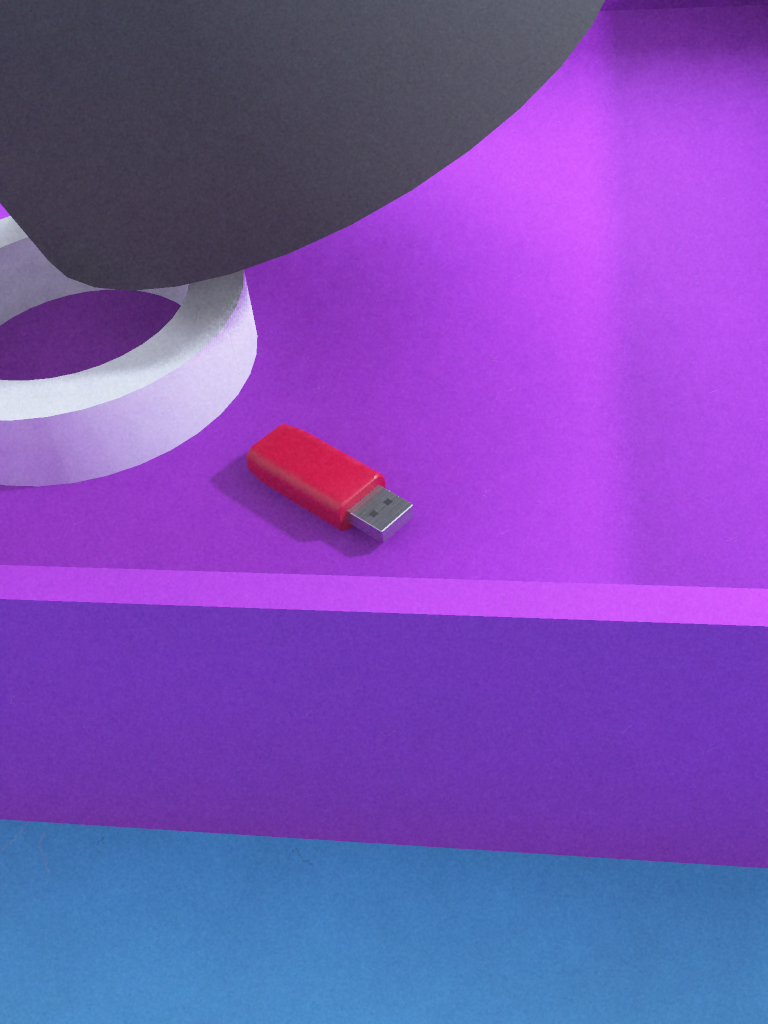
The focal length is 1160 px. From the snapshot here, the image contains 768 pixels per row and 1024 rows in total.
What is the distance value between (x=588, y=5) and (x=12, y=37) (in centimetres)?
14.0

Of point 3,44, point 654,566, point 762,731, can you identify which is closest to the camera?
point 762,731

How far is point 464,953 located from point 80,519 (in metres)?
0.153

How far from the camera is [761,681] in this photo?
18.5 centimetres

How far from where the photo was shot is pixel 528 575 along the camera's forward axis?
0.281m

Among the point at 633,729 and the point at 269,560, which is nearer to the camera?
the point at 633,729

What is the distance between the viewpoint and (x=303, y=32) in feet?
0.820

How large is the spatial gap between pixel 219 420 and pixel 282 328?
4.4 centimetres

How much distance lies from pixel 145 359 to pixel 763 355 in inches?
6.82

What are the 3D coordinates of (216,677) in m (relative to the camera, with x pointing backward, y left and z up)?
(-0.202, 0.029, -0.029)

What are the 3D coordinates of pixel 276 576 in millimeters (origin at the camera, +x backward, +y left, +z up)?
(-191, 18, -11)

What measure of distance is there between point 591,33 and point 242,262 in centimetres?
26.7

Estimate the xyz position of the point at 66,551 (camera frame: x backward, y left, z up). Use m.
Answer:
(-0.300, 0.082, -0.010)

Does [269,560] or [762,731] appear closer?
[762,731]

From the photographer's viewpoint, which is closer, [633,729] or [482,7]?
[633,729]

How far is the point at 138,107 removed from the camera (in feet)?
0.849

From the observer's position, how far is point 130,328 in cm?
36.6

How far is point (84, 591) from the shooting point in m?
0.192

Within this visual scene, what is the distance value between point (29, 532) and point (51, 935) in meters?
0.112

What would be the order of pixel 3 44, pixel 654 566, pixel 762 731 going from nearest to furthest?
pixel 762 731 < pixel 3 44 < pixel 654 566

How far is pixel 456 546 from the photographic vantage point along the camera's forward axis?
289 mm

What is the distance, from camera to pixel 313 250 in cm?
38.8

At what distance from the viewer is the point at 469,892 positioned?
0.751ft
